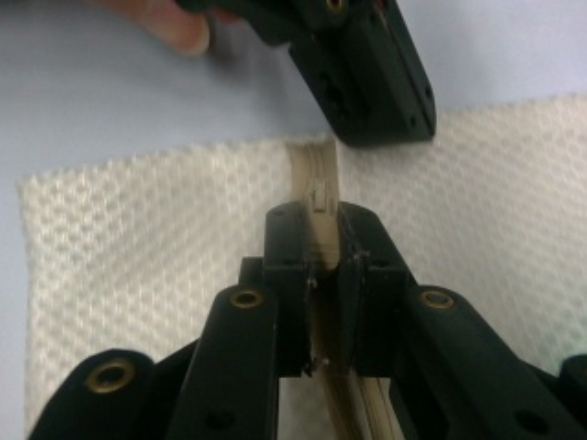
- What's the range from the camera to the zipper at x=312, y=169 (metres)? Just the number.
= 0.104
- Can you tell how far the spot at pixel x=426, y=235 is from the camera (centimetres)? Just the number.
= 11.8
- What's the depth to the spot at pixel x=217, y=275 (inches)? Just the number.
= 4.4
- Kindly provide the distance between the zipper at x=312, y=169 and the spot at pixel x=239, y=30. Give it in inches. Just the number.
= 2.8
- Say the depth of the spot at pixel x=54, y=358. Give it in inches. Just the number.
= 4.1
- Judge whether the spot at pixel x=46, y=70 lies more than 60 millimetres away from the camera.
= Yes
